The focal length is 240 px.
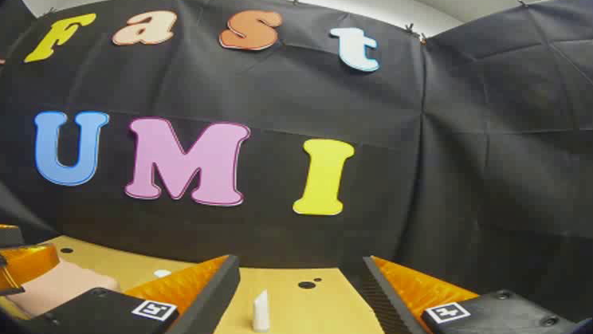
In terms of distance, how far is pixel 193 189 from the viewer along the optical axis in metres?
0.696

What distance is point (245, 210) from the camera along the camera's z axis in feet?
2.411

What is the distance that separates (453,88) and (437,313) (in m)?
0.966

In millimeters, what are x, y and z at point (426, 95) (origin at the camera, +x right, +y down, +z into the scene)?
(533, -344, 842)

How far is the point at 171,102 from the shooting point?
666 mm

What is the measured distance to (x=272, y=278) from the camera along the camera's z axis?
2.231ft

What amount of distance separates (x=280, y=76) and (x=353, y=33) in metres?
0.383

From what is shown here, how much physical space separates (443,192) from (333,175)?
0.410m

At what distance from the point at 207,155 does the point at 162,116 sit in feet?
0.709

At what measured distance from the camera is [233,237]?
2.399ft

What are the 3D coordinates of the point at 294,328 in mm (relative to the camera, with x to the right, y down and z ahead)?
(-6, 439, 454)

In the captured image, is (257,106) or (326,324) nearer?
(326,324)

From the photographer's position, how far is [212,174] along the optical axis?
70.3 centimetres

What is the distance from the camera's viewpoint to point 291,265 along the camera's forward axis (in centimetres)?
77.6

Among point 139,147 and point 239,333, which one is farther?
point 139,147

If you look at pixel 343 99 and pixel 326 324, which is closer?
pixel 326 324

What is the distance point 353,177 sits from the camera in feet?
2.618
